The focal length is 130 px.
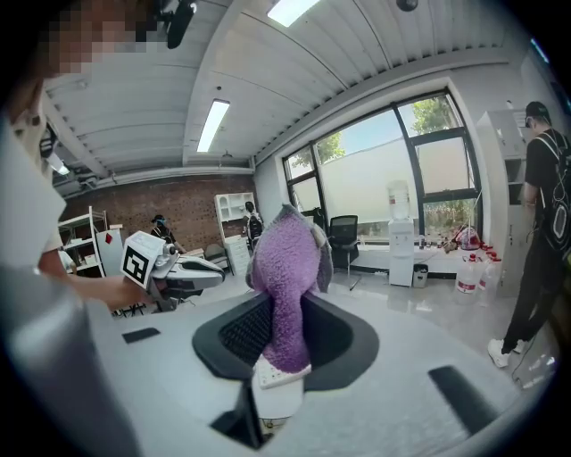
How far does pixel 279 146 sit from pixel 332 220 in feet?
6.830

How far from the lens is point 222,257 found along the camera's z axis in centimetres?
307.2

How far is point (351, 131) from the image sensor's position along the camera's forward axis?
2024 mm

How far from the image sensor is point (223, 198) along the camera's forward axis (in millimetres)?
3193

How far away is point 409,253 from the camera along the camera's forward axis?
1265mm

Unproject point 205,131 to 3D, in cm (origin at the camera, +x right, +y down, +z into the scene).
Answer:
(-117.6, -135.2, 153.5)

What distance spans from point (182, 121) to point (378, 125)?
10.488 ft

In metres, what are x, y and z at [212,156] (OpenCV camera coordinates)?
(-1.894, -1.749, 2.960)

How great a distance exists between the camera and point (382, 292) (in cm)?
141.8

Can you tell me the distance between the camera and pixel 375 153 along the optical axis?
72.75 inches

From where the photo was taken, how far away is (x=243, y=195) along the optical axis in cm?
356.2

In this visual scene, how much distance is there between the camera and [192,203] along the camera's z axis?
2897 mm

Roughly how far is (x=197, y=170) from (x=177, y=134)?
1.004 metres

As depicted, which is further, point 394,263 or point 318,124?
point 318,124

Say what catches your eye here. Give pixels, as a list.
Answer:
- cloth (286, 286)

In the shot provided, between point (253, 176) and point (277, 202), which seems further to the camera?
point (253, 176)

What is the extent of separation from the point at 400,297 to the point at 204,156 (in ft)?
14.971

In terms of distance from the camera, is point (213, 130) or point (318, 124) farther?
point (318, 124)
